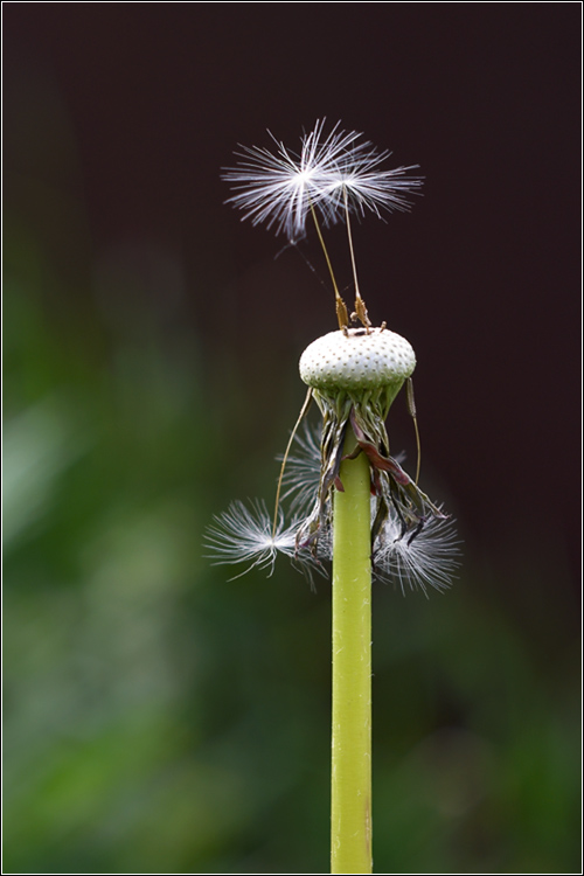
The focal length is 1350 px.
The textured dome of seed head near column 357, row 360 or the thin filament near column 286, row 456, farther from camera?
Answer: The thin filament.
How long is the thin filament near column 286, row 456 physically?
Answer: 15mm.
